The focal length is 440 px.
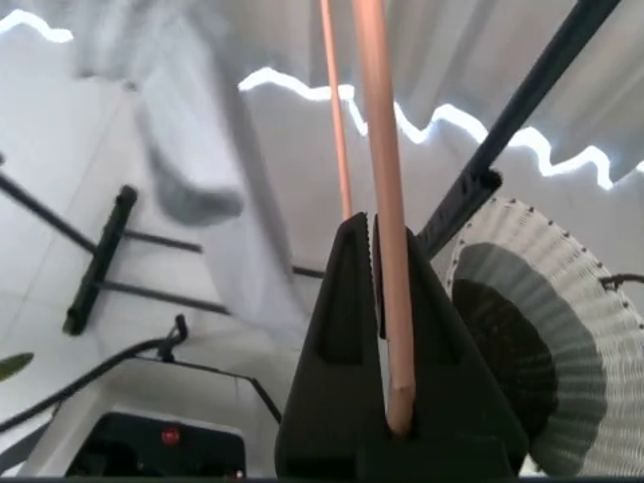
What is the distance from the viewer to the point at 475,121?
4.425 feet

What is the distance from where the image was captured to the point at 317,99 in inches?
53.79

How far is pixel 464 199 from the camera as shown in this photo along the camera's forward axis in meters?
0.496

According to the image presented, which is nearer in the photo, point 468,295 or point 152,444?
point 152,444

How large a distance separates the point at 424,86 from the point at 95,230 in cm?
100.6

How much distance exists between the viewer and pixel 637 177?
4.475 ft

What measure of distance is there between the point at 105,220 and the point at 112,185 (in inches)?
4.22

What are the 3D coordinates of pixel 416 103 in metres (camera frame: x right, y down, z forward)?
(0.290, -0.419, 1.302)

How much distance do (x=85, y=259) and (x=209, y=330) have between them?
389 millimetres

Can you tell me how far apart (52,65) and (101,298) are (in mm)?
777

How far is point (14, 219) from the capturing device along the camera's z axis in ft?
3.877

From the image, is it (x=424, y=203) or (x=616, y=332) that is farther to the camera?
(x=424, y=203)

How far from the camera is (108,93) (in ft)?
4.383

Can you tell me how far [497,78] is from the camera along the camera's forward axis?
3.890 ft

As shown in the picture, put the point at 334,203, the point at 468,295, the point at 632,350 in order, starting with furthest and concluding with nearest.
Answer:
the point at 334,203, the point at 468,295, the point at 632,350

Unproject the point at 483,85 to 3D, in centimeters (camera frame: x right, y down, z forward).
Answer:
(47.0, -45.4, 123.1)

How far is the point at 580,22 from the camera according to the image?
277mm

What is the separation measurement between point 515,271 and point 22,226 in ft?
4.135

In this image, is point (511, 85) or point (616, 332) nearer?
point (616, 332)

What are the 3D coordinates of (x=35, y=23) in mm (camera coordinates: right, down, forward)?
(-901, -687, 1374)

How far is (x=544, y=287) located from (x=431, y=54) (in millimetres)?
669

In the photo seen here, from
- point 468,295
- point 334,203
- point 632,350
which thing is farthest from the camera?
point 334,203

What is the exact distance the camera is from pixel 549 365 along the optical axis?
94.8 centimetres
